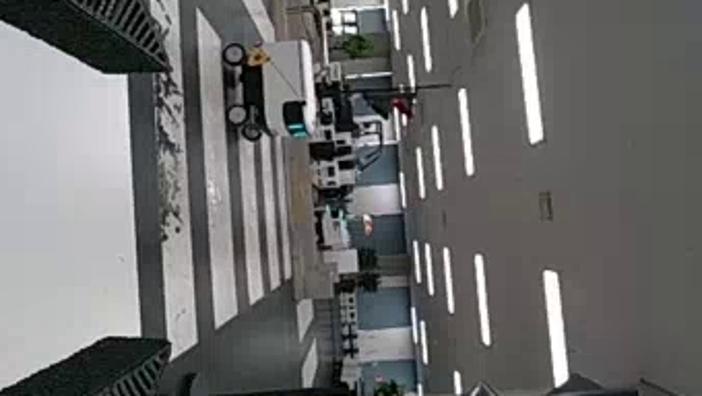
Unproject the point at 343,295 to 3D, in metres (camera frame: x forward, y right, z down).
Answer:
(12.662, -0.220, 2.776)

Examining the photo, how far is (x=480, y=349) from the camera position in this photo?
262.80 inches

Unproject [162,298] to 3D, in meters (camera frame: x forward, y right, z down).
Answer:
(2.214, -0.951, 0.504)

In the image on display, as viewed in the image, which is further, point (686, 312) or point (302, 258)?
point (302, 258)

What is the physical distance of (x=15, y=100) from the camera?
1.185ft

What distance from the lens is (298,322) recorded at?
6529mm

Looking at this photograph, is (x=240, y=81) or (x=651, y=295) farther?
(x=240, y=81)

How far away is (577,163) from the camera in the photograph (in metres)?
3.426

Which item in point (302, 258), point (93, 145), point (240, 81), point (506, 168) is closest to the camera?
point (93, 145)

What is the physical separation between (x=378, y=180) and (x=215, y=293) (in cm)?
949.9

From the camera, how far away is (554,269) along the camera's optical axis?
396.5cm

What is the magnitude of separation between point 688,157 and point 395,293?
1044.1 cm

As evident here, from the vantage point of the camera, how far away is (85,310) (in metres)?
0.430

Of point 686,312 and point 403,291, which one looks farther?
point 403,291

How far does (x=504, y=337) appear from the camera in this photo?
547.3cm

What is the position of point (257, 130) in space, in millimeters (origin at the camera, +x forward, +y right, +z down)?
(3976, -840, -597)

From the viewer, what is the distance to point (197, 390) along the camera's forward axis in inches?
98.33

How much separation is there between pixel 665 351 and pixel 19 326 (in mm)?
3132

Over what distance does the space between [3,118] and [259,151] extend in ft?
14.692

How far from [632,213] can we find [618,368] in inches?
43.16

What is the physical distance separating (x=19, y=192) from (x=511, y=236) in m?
5.083

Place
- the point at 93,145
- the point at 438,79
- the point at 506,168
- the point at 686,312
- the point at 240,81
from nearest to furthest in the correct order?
the point at 93,145 → the point at 686,312 → the point at 240,81 → the point at 506,168 → the point at 438,79

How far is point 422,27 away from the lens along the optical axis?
9.102 meters
